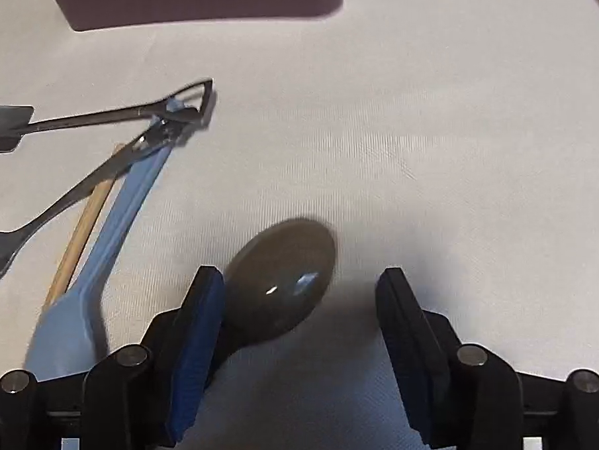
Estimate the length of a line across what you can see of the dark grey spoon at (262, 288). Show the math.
Physical size ~ 3.0 cm
Opposite edges: (239, 250), (289, 331)
Size in the image = sqrt((289 - 239)**2 + (331 - 250)**2) = 95 px
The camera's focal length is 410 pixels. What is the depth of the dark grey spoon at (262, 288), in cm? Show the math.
Depth = focal length * physical size / size in the image = 410 * 3.0 / 95 = 12.9 cm
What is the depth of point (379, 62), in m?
0.18
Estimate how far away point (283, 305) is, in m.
0.12
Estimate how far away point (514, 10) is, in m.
0.20
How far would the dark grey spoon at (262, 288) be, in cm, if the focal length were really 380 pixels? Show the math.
Depth = focal length * physical size / size in the image = 380 * 3.0 / 95 = 12.0 cm
